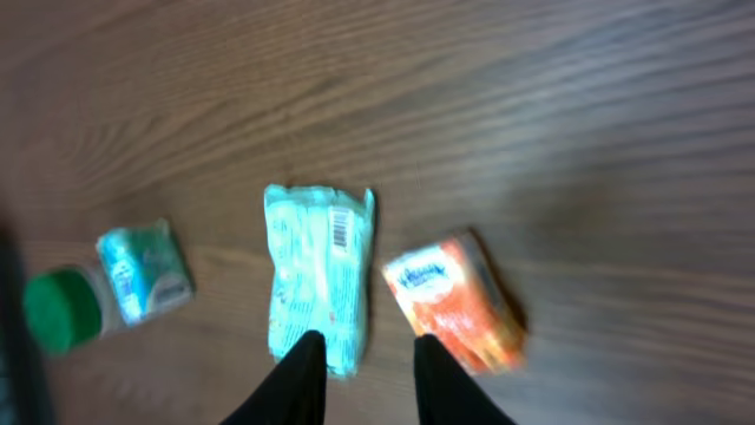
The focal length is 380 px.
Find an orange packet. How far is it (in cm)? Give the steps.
Location: (439, 276)
Edge pixels: (424, 247), (489, 372)
Size in the image = √((489 − 424)² + (372 − 247)²) = 141 px
Actual size ≈ 7.6 cm
Distance = focal length × actual size ÷ size in the image = 380 × 7.6 ÷ 141 = 20.5 cm
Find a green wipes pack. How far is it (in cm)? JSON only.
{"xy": [319, 220], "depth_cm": 24.8}
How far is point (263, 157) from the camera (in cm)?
28.5
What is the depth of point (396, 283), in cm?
22.0
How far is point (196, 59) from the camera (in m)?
0.30
